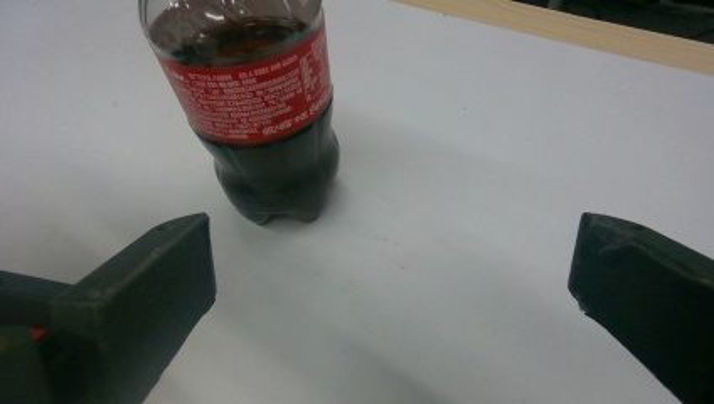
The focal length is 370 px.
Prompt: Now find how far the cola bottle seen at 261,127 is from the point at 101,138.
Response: 16.6 centimetres.

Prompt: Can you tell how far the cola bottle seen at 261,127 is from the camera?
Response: 13.8 centimetres.

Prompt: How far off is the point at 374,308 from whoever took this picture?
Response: 16.0 centimetres.

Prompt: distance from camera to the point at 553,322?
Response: 15.2 centimetres.

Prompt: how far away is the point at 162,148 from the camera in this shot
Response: 23.0 centimetres.

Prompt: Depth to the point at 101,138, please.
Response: 23.8 centimetres.

